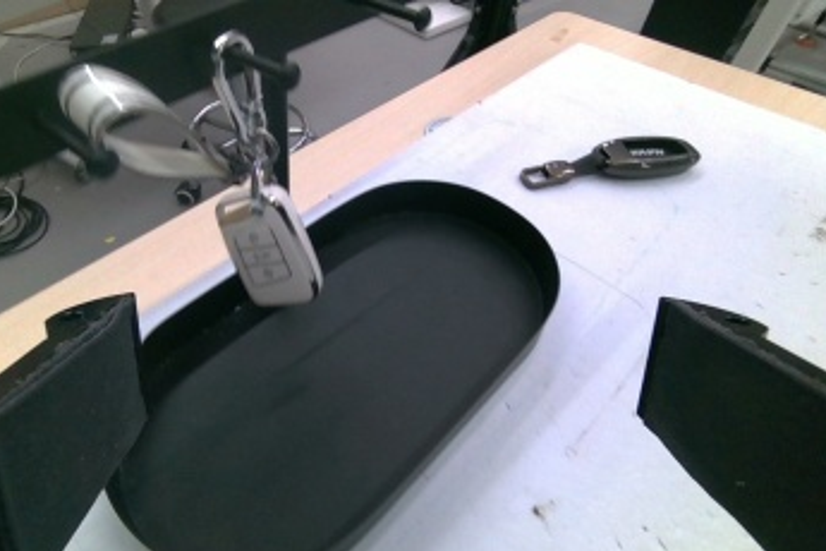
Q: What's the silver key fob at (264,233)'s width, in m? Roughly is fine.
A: 0.04 m
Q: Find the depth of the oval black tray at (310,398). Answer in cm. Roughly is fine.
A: 29 cm
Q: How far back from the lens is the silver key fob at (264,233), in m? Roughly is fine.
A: 0.24 m
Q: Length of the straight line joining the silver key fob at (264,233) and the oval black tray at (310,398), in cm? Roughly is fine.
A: 10 cm
